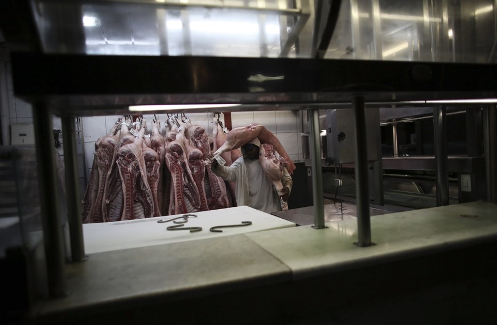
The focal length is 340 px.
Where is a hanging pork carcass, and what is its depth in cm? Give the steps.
Pixel: (99, 175)
Edge pixels: (87, 223), (118, 119)
Size in the image = √((118 − 87)² + (223 − 119)²) = 109 px
Real size ≈ 111.3 cm
Depth = focal length × real size ÷ size in the image = 340 × 111.3 ÷ 109 = 347.2 cm
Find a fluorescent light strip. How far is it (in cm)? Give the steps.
Pixel: (178, 106)
Edge pixels: (129, 108), (241, 104)
Size in the image = √((241 − 129)² + (108 − 104)²) = 112 px
Real size ≈ 41.2 cm
Depth = focal length × real size ÷ size in the image = 340 × 41.2 ÷ 112 = 125.1 cm
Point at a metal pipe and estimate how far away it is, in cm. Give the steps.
Pixel: (50, 200)
Edge pixels: (40, 103), (58, 296)
Size in the image = √((58 − 40)² + (296 − 103)²) = 194 px
Real size ≈ 57.9 cm
Depth = focal length × real size ÷ size in the image = 340 × 57.9 ÷ 194 = 101.5 cm
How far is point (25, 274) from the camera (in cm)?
93.7
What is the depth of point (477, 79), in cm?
128.8
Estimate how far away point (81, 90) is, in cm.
96.6
